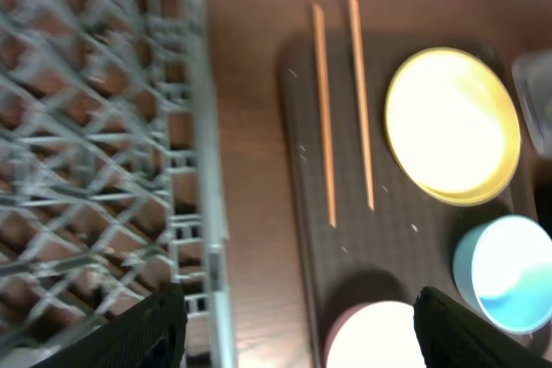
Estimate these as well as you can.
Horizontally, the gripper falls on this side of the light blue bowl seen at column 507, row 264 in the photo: left
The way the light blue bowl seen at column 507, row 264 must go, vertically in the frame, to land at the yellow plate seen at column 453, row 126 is up.
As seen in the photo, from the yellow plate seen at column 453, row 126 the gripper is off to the left.
